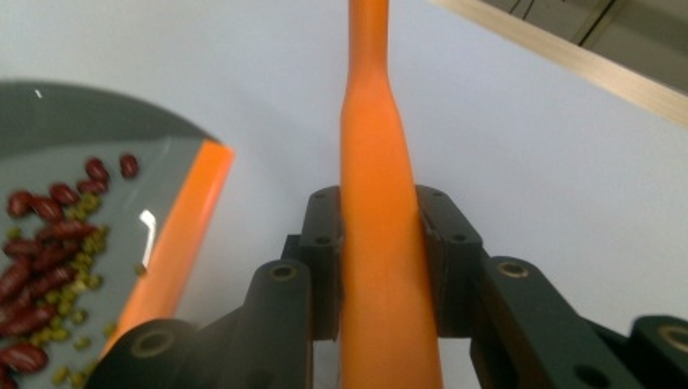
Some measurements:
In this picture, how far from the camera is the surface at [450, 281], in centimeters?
Roughly 7.6 centimeters.
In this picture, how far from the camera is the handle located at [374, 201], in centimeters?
Roughly 9.4 centimeters.
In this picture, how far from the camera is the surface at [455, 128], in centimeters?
Roughly 23.6 centimeters.
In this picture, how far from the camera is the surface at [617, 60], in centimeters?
Roughly 115.5 centimeters.
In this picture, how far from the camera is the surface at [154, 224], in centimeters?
Roughly 16.7 centimeters.
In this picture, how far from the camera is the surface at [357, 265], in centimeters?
Roughly 8.5 centimeters.
